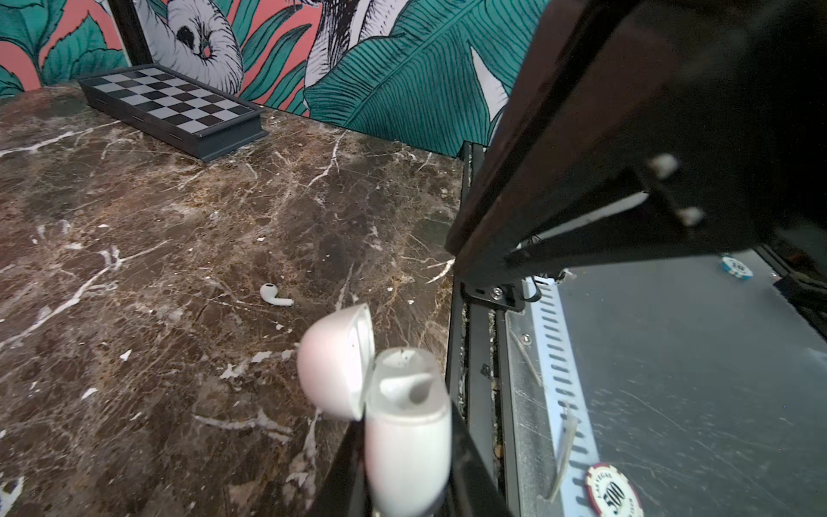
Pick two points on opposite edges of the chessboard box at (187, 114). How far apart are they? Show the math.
Actual size ≈ 26.2 cm
Edges: (90, 74), (251, 141)
Size in pixels = √((251 - 90)² + (141 - 74)²) = 174 px
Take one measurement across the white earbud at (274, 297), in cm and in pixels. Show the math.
Actual size ≈ 2.9 cm
Edges: (261, 286), (285, 306)
Size in pixels = √((285 - 261)² + (306 - 286)²) = 31 px
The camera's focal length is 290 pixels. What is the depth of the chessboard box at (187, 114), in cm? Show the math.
Distance = focal length × actual size / size in pixels = 290 × 26.2 / 174 = 43.7 cm
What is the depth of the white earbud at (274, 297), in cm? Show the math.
Distance = focal length × actual size / size in pixels = 290 × 2.9 / 31 = 27.1 cm
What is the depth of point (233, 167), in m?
0.419
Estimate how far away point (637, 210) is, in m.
0.088
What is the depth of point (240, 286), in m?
0.290
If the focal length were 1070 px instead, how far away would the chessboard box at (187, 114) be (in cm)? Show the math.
Distance = focal length × actual size / size in pixels = 1070 × 26.2 / 174 = 161.1 cm
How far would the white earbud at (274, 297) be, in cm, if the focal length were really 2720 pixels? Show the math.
Distance = focal length × actual size / size in pixels = 2720 × 2.9 / 31 = 254.5 cm
